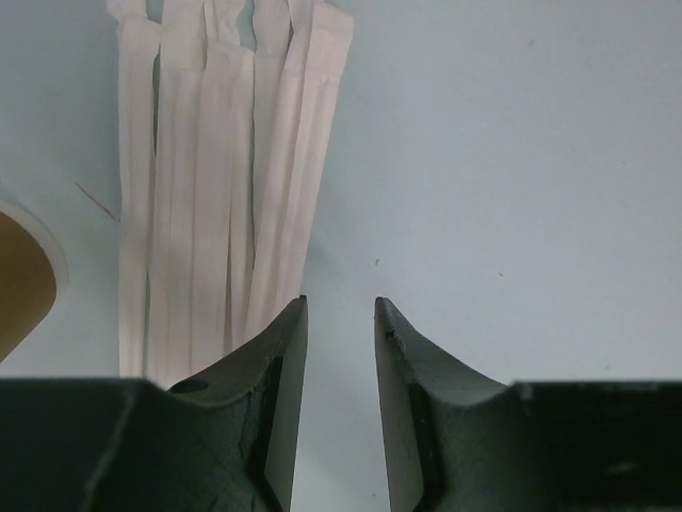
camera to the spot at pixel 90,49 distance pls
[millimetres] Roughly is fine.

153 mm.

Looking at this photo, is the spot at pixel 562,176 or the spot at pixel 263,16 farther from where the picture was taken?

The spot at pixel 562,176.

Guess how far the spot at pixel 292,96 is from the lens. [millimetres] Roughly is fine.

153 mm.

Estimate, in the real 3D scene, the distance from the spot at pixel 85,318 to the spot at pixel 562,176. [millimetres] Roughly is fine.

227 mm.

